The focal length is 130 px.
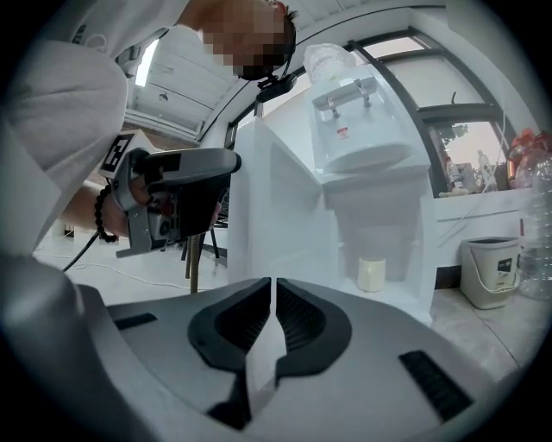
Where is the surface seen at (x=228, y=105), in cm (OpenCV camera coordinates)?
(-93.5, -217.3, 202.5)

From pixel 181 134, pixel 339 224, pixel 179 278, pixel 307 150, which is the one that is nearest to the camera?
pixel 339 224

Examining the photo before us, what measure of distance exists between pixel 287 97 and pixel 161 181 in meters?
2.18

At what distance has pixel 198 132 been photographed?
8.539ft

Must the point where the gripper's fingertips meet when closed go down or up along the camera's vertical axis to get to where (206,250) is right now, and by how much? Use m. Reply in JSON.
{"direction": "down", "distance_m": 0.414}

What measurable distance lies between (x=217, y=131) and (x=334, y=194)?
114.49 inches

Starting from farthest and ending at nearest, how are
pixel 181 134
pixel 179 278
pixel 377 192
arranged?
pixel 181 134
pixel 179 278
pixel 377 192

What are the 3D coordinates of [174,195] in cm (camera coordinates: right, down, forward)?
(-13.1, -2.7, 14.2)

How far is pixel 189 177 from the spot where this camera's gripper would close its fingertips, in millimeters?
122

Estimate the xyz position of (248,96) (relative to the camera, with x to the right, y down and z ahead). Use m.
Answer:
(-0.502, -2.170, 1.837)

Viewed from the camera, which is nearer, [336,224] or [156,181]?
[156,181]

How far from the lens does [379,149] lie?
0.769ft

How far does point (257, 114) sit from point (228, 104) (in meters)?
0.88

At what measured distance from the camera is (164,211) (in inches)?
5.28

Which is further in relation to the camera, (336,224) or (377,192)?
(336,224)

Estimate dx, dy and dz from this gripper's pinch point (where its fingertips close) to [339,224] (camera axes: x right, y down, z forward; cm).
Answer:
(19.2, -3.1, 25.6)

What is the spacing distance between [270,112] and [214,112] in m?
1.59

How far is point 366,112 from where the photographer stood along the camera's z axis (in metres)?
0.29

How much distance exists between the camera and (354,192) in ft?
1.07

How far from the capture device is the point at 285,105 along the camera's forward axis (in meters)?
1.47

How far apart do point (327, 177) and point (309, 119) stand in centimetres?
24.7

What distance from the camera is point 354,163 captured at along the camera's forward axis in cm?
28.3

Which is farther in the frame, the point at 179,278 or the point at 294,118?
the point at 294,118

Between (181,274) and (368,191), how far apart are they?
1.08m

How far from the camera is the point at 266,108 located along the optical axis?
1793 millimetres

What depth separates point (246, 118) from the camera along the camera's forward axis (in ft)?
7.23

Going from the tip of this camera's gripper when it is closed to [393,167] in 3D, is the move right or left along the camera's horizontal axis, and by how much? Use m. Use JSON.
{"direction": "right", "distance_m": 0.280}
